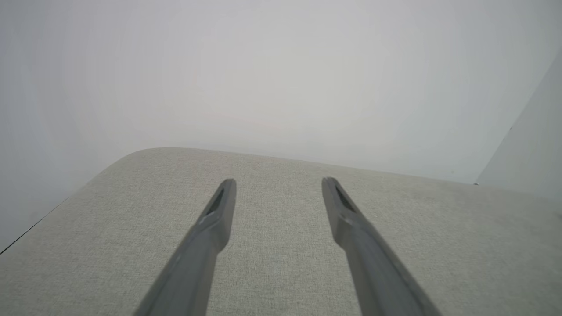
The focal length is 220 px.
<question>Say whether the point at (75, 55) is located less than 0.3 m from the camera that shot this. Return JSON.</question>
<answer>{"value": false}</answer>
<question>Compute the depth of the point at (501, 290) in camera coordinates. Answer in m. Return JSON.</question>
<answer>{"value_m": 0.229}</answer>
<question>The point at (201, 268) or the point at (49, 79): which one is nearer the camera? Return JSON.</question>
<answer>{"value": "point at (201, 268)"}</answer>
